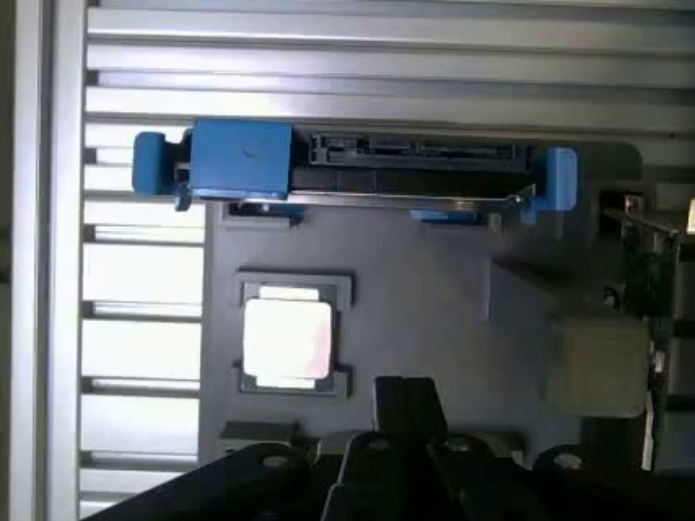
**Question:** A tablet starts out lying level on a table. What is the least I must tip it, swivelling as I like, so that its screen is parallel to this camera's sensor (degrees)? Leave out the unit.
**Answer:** 7

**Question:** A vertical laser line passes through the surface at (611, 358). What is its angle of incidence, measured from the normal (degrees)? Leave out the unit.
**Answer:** 2

